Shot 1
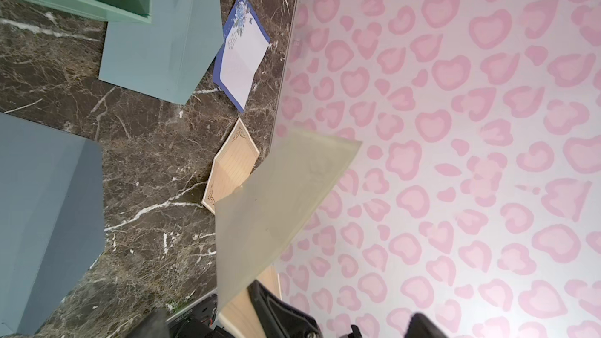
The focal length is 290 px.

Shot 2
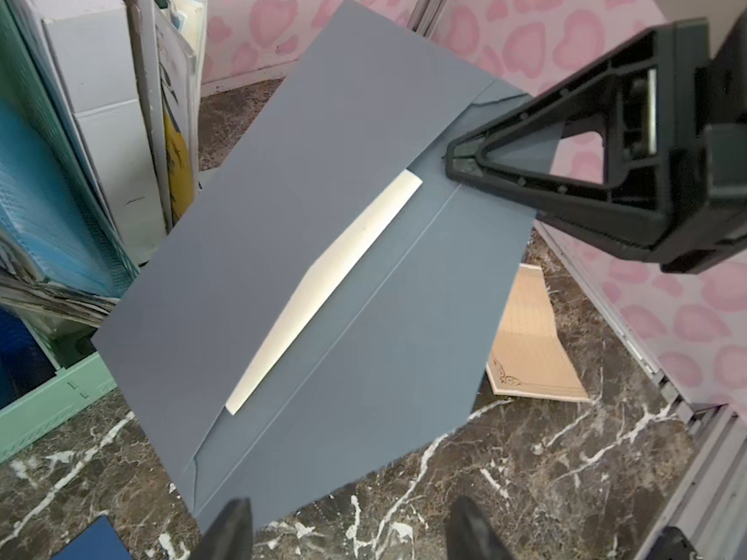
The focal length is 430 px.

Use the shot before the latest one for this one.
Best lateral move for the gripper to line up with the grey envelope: left.
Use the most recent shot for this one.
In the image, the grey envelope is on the left.
